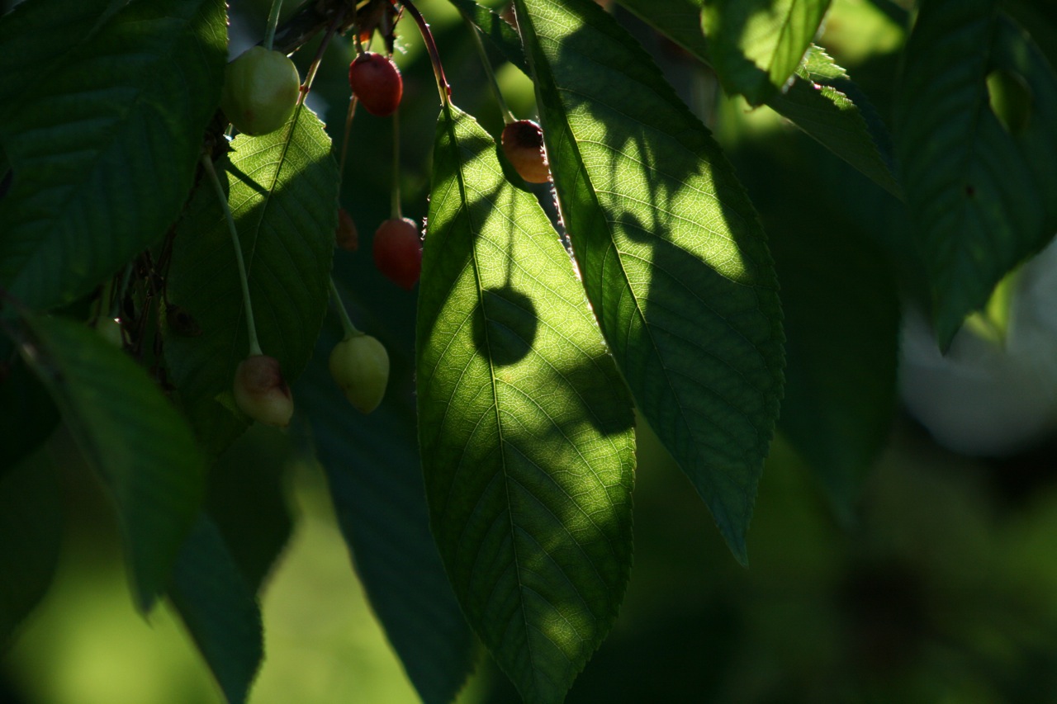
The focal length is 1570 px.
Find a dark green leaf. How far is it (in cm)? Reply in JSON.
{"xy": [272, 270], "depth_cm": 28.3}
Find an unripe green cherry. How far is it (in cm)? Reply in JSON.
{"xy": [260, 91], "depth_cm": 26.2}
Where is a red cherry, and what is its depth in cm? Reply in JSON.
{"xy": [399, 252], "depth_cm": 31.9}
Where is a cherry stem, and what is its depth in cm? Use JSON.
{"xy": [238, 254], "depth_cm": 27.3}
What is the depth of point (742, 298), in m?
0.26
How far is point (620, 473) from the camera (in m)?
0.27
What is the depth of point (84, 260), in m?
0.23
